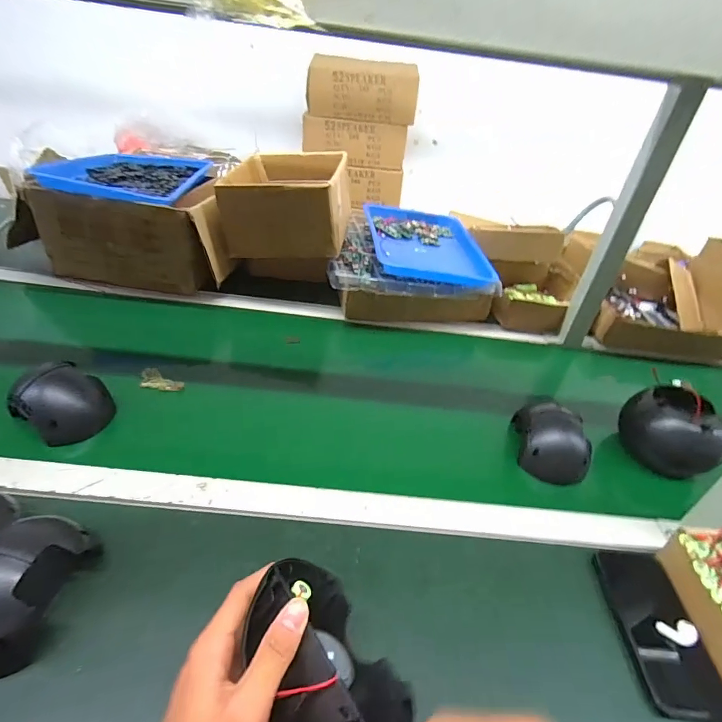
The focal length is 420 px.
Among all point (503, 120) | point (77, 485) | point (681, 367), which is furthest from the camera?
point (503, 120)

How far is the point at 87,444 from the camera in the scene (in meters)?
0.56

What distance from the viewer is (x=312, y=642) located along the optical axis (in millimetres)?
279

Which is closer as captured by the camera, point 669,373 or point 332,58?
point 669,373

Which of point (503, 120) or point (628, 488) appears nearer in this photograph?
point (628, 488)

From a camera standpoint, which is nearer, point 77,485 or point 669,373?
point 77,485

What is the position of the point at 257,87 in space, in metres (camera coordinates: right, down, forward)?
(-0.502, -1.330, 2.050)

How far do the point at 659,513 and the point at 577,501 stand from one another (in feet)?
0.34

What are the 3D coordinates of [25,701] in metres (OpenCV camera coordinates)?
(-0.261, 0.265, 0.328)

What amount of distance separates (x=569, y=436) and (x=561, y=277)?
58.9 cm

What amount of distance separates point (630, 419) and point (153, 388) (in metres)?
0.71

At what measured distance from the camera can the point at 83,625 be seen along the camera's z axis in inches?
14.90

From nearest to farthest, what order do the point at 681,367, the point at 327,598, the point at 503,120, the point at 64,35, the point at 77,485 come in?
the point at 327,598 < the point at 77,485 < the point at 681,367 < the point at 64,35 < the point at 503,120

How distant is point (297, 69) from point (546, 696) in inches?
95.05

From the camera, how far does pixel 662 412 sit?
0.59 meters

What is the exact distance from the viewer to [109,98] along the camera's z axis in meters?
1.84

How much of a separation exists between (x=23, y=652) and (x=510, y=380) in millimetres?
891

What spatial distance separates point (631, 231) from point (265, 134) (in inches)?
77.49

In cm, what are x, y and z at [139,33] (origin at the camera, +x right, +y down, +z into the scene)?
(-95.0, -140.3, 180.5)

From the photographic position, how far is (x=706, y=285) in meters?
0.97

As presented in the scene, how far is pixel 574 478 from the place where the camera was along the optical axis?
564 millimetres

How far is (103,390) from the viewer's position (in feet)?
1.89

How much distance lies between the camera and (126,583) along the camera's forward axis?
0.41 m
